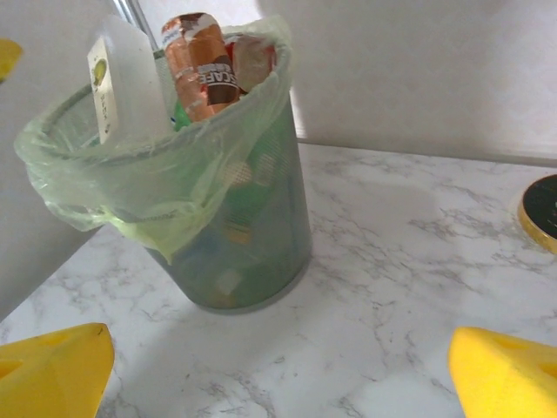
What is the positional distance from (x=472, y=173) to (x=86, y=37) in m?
0.754

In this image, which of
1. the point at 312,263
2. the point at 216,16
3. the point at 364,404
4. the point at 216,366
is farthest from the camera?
the point at 216,16

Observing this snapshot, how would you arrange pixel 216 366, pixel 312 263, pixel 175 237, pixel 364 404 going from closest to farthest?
1. pixel 175 237
2. pixel 364 404
3. pixel 216 366
4. pixel 312 263

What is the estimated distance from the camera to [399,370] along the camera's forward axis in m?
0.367

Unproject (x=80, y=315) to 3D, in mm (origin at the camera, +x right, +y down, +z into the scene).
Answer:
(-306, 161, 526)

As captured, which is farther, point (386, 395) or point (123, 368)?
point (123, 368)

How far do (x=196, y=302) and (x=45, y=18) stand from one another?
0.567m

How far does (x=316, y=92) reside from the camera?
2.151ft

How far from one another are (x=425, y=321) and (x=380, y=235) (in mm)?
143

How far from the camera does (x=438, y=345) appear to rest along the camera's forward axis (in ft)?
1.235

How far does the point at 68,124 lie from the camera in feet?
1.200

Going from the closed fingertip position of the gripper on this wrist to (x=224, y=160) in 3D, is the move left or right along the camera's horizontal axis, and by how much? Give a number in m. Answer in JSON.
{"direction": "left", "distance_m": 0.044}

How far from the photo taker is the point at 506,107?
1.702ft

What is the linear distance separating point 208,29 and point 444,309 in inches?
15.61

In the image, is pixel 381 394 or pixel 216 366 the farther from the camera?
pixel 216 366

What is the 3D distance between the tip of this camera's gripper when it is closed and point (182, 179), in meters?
0.199

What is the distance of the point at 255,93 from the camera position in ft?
0.897

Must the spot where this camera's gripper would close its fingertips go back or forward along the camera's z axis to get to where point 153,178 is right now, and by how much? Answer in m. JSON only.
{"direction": "forward", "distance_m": 0.167}

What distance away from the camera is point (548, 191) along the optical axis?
18.35 inches

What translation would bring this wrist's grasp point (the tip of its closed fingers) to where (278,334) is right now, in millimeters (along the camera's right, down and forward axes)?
(-1, 118, 336)

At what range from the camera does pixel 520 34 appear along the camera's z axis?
1.477 feet

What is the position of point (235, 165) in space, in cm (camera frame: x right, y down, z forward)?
(-3.6, -4.0, 29.1)

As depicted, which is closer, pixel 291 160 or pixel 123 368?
pixel 291 160

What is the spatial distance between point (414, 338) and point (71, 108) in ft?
1.530

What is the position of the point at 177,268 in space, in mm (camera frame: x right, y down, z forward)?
(-119, 67, 403)

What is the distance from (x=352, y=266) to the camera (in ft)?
1.568

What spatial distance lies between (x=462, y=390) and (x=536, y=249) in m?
0.444
